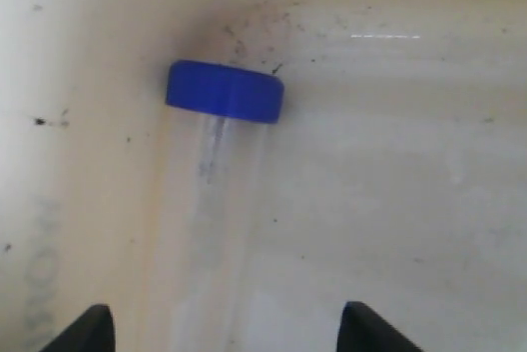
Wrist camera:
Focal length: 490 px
fingers-to-blue-capped tube at x=215, y=219 vertical offset, gripper frame (meters; positive means down) = -0.01
the blue-capped tube at x=215, y=219 z-depth (meters) = 0.17
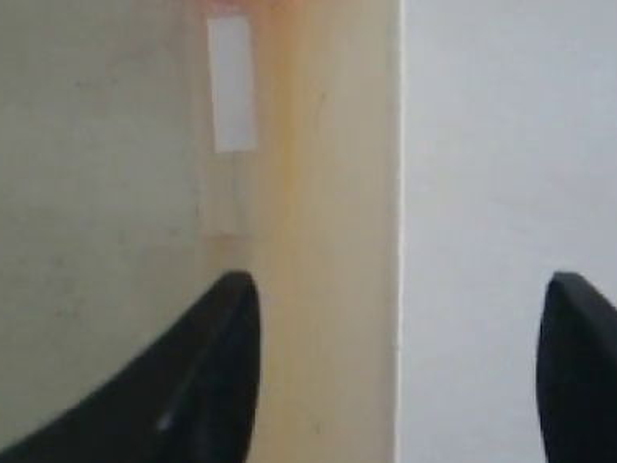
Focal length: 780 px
the orange-capped tube z-depth (meters) = 0.29
